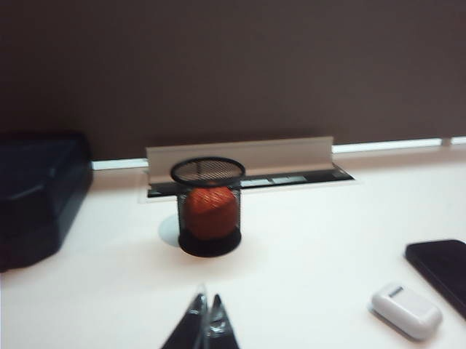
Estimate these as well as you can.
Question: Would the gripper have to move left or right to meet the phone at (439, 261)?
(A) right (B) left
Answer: (A)

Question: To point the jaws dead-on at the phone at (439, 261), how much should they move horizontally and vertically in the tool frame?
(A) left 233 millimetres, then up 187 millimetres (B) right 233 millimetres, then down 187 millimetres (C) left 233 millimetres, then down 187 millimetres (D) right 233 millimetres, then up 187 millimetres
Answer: (B)

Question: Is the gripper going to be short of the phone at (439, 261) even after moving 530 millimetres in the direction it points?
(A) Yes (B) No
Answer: (B)

